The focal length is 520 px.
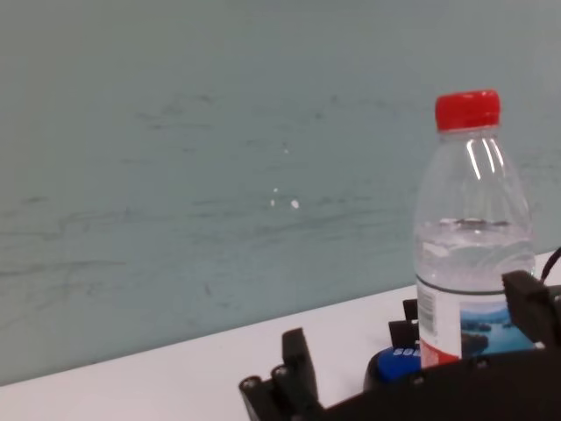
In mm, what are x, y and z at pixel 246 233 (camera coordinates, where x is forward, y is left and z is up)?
(549, 42, -14)

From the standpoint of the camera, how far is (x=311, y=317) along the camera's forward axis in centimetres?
57.1

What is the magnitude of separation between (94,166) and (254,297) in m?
0.211

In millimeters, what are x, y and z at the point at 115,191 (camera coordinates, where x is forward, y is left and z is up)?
(487, 158, 27)

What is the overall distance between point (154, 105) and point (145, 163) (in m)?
0.054

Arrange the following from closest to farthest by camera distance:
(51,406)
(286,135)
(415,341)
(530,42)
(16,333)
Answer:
(415,341) < (51,406) < (16,333) < (286,135) < (530,42)

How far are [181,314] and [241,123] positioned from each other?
202mm

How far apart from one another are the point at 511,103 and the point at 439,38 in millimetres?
140

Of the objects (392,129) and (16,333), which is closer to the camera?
(16,333)

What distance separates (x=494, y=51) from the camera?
0.644m

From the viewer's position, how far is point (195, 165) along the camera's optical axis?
1.686 feet

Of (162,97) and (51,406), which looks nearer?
(51,406)

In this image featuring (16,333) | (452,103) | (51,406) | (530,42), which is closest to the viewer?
(452,103)

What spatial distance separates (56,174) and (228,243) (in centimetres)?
17.3

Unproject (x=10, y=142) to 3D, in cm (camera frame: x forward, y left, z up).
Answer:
(44.5, 23.1, 6.5)

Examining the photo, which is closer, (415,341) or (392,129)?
(415,341)

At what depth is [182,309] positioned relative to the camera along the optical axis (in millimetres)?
534

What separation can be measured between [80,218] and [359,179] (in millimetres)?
297

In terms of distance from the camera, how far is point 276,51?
1.733ft

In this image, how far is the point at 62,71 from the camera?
1.484ft

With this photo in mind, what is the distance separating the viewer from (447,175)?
27.8 centimetres

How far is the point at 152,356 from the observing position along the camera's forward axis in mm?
508

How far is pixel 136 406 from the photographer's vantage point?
1.385 ft
